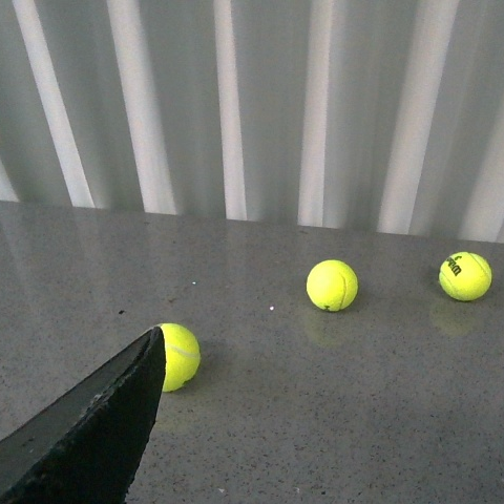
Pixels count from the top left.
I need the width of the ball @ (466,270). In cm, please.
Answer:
6.8 centimetres.
